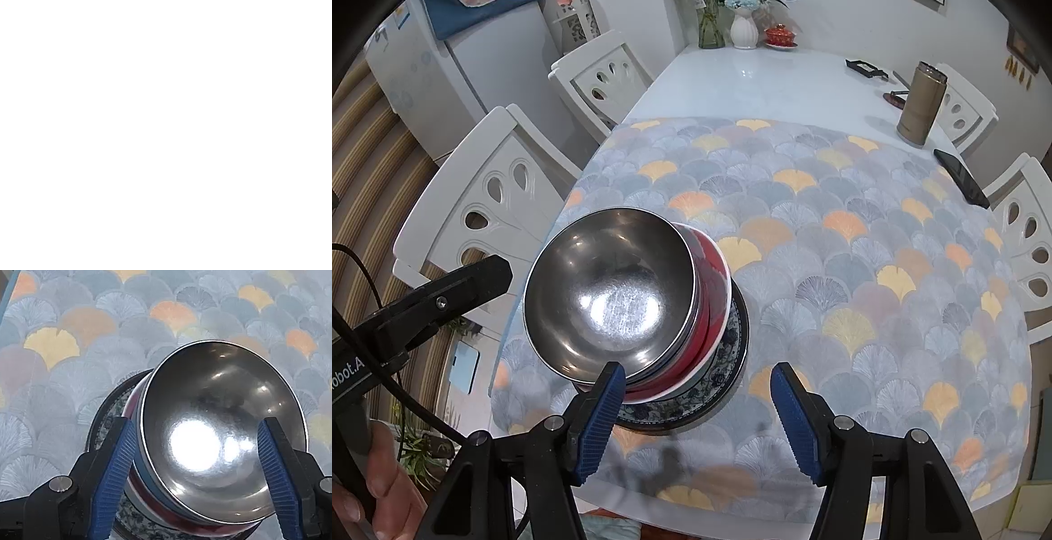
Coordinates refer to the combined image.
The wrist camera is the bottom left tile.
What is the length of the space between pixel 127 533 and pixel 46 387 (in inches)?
5.77

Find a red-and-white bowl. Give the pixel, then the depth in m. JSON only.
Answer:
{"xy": [141, 490], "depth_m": 0.180}

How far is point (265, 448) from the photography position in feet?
0.346

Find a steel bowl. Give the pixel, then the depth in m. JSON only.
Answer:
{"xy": [223, 427], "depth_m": 0.200}

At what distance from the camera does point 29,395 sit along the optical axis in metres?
0.267

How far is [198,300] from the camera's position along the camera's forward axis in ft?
1.228

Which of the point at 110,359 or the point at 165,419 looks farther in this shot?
the point at 110,359

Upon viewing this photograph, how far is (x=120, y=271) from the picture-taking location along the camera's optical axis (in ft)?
1.161

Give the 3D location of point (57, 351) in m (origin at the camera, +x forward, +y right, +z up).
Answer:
(0.292, -0.107, 0.049)

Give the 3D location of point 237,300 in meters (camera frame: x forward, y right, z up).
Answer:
(0.397, 0.096, 0.139)

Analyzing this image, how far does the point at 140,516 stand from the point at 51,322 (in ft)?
0.677

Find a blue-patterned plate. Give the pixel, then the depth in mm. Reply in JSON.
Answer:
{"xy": [161, 537], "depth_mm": 238}

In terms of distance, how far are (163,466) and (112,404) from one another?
0.357 ft

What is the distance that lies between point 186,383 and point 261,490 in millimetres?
85

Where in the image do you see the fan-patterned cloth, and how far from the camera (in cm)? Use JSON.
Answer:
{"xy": [146, 290], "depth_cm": 35.5}

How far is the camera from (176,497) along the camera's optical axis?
0.527 feet

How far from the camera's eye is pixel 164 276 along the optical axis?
14.68 inches

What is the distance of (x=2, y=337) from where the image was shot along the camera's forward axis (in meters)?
0.275

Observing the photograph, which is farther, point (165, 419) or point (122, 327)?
point (122, 327)

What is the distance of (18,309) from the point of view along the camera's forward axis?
29.1cm

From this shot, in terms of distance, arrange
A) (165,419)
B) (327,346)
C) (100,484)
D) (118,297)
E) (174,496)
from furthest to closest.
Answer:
(327,346) → (118,297) → (165,419) → (174,496) → (100,484)
